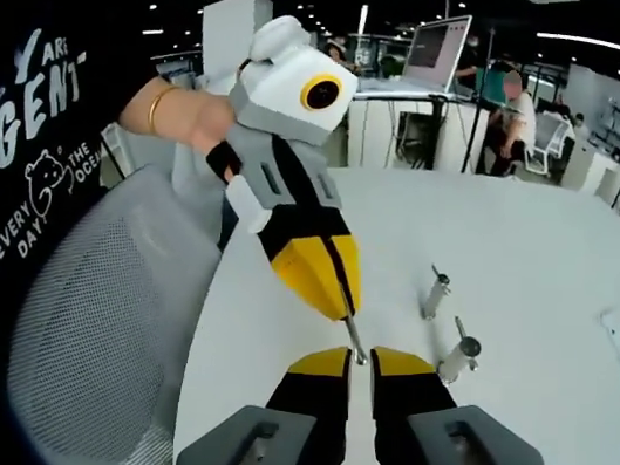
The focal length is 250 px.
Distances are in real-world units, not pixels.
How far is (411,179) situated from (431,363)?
0.385 meters

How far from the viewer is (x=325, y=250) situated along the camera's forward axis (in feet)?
0.430

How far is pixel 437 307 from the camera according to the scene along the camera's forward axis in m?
0.221

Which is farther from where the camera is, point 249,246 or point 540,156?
point 540,156

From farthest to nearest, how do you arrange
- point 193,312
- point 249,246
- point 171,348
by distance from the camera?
1. point 249,246
2. point 193,312
3. point 171,348

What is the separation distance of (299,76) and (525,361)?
332 millimetres

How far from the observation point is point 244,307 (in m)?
0.270

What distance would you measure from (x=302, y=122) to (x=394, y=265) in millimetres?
215

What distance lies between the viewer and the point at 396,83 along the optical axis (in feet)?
2.015

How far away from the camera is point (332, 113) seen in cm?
16.1

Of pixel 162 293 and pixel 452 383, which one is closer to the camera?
pixel 452 383

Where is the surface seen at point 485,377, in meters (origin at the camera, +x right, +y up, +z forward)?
(0.165, -0.144, 0.166)

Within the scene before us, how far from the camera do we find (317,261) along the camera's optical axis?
0.124 meters

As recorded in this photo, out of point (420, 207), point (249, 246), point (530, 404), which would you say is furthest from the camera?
point (420, 207)

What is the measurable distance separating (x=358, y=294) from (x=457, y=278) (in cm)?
21.1

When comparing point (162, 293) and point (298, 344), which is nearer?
point (298, 344)

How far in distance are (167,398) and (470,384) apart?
0.332 metres

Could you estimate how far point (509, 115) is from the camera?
142.6cm

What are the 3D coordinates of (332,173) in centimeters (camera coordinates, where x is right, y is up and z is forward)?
(4.5, 12.3, 51.1)

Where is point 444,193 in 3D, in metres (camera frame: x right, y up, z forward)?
(0.261, 0.078, 0.431)

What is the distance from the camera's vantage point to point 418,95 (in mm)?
484

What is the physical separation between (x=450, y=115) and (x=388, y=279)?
6.399 feet

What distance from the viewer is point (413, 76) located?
63.4cm
